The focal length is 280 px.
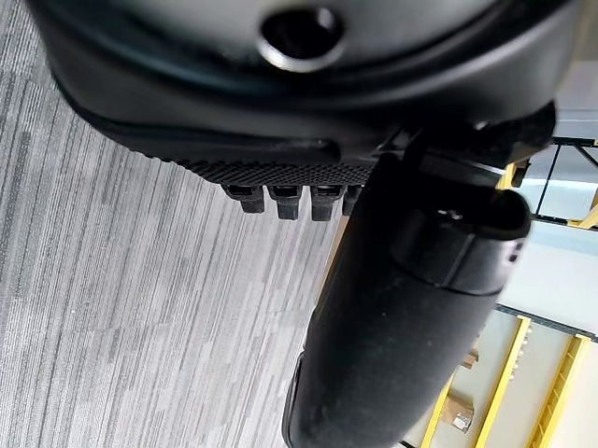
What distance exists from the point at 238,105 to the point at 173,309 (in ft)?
2.904

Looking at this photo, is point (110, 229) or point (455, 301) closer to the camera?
point (455, 301)

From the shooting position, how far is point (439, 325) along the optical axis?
59mm

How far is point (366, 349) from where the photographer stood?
6.4 centimetres

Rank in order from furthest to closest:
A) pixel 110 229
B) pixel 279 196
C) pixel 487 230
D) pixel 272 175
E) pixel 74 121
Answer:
pixel 110 229
pixel 74 121
pixel 279 196
pixel 272 175
pixel 487 230

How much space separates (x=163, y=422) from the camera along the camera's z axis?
2.988ft

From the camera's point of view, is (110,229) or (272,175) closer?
(272,175)

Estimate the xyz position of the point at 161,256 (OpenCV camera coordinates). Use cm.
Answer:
(-39.2, 5.4, 72.2)

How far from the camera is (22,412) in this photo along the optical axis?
0.572 m

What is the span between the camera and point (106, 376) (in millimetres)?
705

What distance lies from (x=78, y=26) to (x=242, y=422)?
161.7cm

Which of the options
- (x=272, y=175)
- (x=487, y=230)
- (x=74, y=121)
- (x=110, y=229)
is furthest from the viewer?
(x=110, y=229)

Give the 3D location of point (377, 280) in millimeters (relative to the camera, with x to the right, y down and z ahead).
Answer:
(13, 9, 59)

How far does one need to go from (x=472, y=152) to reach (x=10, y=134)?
26.23 inches

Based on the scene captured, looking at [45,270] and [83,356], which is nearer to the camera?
[45,270]

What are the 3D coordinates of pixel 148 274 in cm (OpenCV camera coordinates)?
(-41.8, 10.0, 70.8)

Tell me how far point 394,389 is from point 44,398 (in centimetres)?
86.9

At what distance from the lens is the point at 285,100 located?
46mm

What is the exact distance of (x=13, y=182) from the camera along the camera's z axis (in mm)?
461

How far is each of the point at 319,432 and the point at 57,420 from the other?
903mm

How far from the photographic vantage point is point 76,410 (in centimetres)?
66.9

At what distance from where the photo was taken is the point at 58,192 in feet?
1.686

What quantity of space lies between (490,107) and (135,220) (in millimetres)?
737
